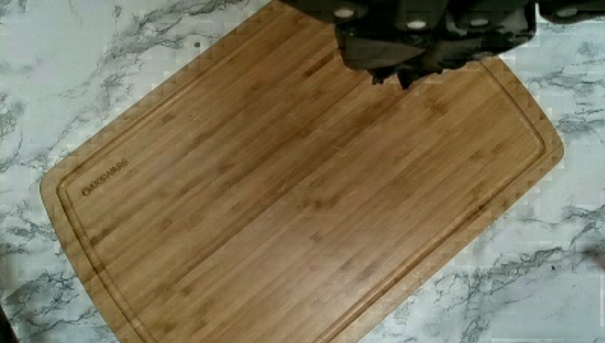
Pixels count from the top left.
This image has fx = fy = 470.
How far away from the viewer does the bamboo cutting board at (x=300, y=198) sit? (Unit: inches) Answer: about 16.5 in
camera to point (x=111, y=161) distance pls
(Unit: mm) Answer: about 440 mm
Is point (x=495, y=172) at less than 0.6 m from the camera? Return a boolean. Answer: true
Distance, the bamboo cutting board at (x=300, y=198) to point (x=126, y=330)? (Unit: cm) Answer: about 18.7 cm
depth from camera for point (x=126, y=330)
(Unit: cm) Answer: about 40.7 cm
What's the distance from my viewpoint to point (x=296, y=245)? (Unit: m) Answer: about 0.412 m
